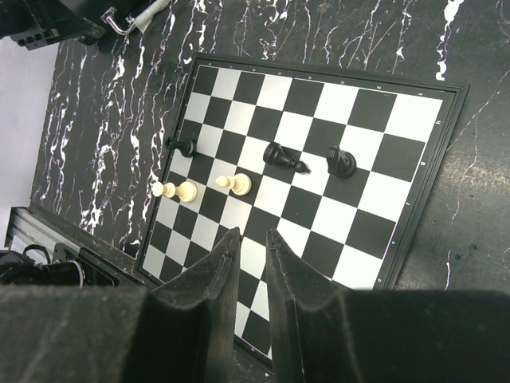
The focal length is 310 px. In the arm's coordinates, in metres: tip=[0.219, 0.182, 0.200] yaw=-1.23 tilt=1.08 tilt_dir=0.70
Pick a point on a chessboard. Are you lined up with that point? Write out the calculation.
Chessboard: at (351, 227)
Where the gripper would land if it went straight down: (351, 232)
Error right in the image: about 0.001 m
Error up in the image: about 0.005 m
Image right, in the arm's axes = (cos(yaw), sin(yaw)) = (cos(-1.23), sin(-1.23)) = (0.334, -0.942)
Image up, in the arm's axes = (-sin(yaw), cos(yaw)) = (0.942, 0.334)
Move = error right * image right + error up * image up = 0.001 * (0.334, -0.942) + 0.005 * (0.942, 0.334) = (0.005, 0.001) m
New position = tip + move = (0.219, 0.182) + (0.005, 0.001) = (0.224, 0.183) m
Distance to move = sqrt(0.005^2 + 0.001^2) = 0.005 m
Lined up (within 0.02 m)? 0.005 < 0.02, so yes
